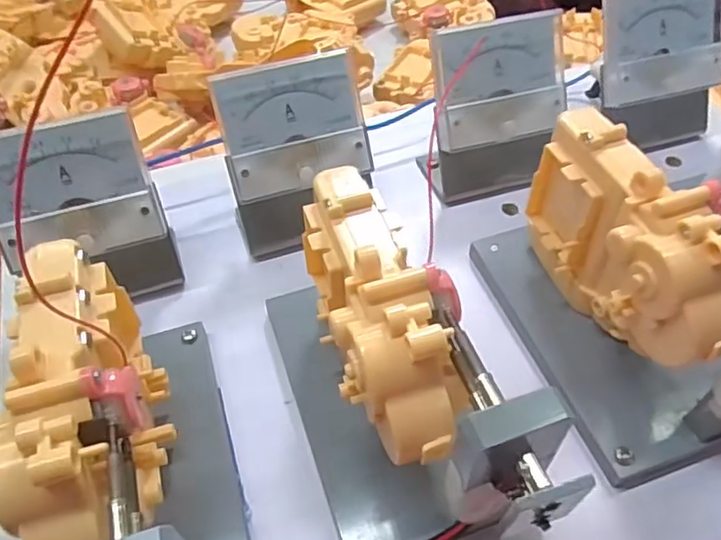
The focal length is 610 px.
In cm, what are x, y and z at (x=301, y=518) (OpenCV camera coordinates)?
(-2.1, 8.8, 21.6)

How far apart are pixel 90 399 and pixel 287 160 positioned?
0.146 m

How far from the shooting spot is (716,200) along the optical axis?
0.655 feet

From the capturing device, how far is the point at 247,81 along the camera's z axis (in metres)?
0.262

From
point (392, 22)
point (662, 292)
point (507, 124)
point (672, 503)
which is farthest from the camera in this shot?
point (392, 22)

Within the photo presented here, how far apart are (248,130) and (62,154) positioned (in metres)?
0.075

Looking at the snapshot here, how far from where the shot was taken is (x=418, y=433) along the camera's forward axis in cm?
17.6

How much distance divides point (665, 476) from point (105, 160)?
0.249 metres

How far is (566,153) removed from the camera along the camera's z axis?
0.760 ft

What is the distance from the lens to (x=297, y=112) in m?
0.272

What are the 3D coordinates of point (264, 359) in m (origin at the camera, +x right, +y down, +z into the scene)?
(-0.041, 0.038, 0.259)

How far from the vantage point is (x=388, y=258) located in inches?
7.67

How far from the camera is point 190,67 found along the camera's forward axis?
0.433 m

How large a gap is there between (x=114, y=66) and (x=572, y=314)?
1.318ft

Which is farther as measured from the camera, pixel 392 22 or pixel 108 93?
pixel 392 22

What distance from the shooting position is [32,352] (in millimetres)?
162

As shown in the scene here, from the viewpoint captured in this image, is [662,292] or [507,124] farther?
[507,124]

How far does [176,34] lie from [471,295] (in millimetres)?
342

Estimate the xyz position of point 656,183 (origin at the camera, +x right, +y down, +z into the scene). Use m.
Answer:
(0.097, -0.028, 0.200)

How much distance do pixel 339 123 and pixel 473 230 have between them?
8.6 cm

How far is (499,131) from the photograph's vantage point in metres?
0.295

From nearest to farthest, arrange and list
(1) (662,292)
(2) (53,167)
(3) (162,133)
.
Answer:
(1) (662,292), (2) (53,167), (3) (162,133)

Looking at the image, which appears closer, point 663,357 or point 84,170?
point 663,357
